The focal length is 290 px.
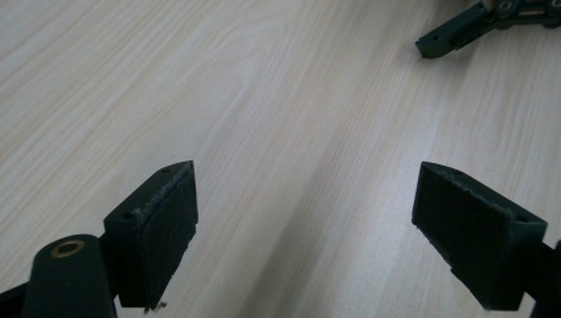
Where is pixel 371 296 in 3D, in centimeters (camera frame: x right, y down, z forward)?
(4.6, 7.0, 14.6)

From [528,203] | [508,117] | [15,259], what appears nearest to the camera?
[15,259]

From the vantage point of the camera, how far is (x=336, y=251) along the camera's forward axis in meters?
0.15

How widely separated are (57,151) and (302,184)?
5.46 inches

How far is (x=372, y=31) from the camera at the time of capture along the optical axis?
0.692 ft

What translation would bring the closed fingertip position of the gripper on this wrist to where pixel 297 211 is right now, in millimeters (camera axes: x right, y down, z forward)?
(-1, 21, 45)

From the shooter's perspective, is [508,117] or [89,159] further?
[508,117]

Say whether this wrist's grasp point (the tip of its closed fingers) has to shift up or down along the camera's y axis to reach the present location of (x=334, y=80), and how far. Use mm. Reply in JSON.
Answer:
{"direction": "up", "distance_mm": 60}

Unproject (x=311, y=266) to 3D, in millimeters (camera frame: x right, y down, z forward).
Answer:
(16, 56, 148)

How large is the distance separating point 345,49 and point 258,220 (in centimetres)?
13.4

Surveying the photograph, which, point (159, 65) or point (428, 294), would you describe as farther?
point (159, 65)

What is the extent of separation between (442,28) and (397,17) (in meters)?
0.05

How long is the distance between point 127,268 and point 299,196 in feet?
0.35

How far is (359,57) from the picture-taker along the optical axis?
0.20 m

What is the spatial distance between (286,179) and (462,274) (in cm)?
10.1

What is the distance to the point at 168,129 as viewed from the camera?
169 mm

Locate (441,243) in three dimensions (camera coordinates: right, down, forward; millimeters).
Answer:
(47, 25, 84)

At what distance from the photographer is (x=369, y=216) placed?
0.16m

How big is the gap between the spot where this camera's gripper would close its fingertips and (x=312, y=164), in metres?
0.06

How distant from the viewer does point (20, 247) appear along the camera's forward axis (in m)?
0.14

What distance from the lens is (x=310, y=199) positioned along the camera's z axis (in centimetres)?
16.2

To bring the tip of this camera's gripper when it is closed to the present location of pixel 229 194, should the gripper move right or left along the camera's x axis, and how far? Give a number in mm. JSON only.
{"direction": "left", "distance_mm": 38}

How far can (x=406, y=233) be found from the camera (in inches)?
6.23

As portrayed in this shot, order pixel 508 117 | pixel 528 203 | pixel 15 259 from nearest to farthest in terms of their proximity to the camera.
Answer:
pixel 15 259, pixel 528 203, pixel 508 117

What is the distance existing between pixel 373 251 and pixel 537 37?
0.703 ft

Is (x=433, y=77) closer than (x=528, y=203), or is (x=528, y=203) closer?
(x=528, y=203)

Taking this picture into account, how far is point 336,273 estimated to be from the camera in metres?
0.15
